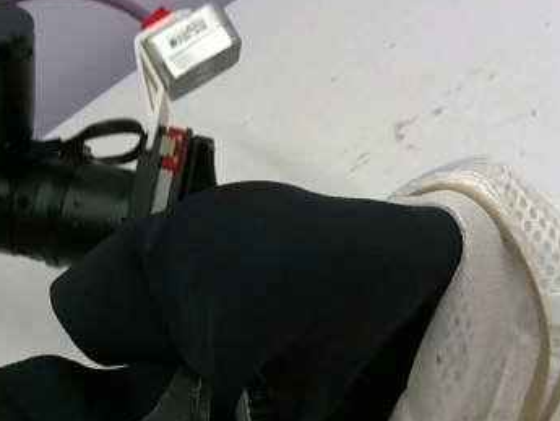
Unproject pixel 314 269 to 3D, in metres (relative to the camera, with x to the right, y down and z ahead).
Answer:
(0.007, 0.012, 0.133)

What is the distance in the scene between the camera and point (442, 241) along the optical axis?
0.155 meters

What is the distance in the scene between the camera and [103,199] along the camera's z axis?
0.969 ft

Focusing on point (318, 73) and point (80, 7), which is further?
point (80, 7)

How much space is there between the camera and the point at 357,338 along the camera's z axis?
0.460 ft

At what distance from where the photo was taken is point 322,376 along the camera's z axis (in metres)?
0.138

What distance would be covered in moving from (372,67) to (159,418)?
52.4cm

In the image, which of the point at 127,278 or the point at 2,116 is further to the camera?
the point at 2,116

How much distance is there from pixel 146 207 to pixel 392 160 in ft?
0.870

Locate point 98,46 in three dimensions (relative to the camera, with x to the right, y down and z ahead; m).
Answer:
(-0.197, -0.176, 0.695)

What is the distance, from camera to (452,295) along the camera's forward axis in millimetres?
155

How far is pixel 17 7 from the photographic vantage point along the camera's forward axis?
0.927 ft

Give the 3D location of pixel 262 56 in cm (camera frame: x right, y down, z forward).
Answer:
(-1.9, -15.0, 64.7)

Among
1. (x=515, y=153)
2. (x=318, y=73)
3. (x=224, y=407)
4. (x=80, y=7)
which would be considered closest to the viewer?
(x=224, y=407)

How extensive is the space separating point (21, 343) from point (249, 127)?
26.8cm

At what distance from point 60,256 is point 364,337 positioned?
20.5 centimetres

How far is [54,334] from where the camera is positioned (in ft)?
1.564

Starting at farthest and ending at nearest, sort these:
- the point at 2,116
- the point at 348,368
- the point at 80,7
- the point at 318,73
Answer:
1. the point at 80,7
2. the point at 318,73
3. the point at 2,116
4. the point at 348,368

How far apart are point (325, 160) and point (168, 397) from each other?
1.398 ft

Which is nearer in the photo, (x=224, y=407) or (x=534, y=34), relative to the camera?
(x=224, y=407)

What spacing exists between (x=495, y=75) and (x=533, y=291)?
1.321ft

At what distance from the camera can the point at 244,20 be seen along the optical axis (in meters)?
0.701

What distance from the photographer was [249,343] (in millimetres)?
123
